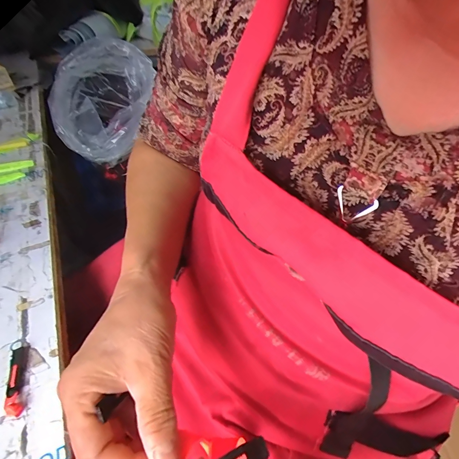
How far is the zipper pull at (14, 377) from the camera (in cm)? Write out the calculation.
Opposite edges: (20, 346), (15, 417)
Actual size: about 7.1 cm
Size in pixels = sqrt((20 - 15)^2 + (417 - 346)^2) = 71 px
Focal length: about 300 px
Distance from the camera = focal length * actual size / size in pixels = 300 * 7.1 / 71 = 30.0 cm
